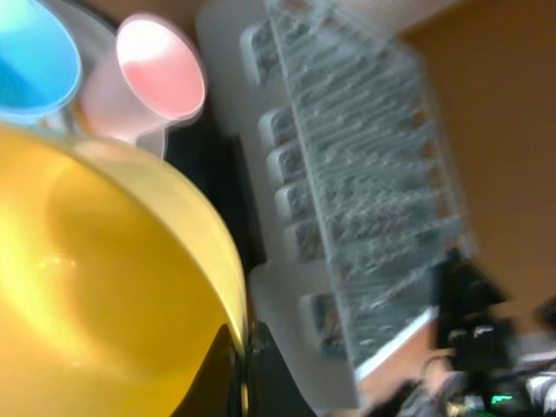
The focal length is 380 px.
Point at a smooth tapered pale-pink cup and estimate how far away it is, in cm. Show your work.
Position in the image: (155, 67)
Edges: (102, 60), (195, 116)
Size in pixels = sqrt((195 - 102)^2 + (116 - 60)^2) = 109 px
Physical size: about 7.8 cm
Distance = focal length * physical size / size in pixels = 380 * 7.8 / 109 = 27.2 cm
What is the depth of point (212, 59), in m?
0.444
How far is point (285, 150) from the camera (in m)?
0.394
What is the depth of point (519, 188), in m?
0.670
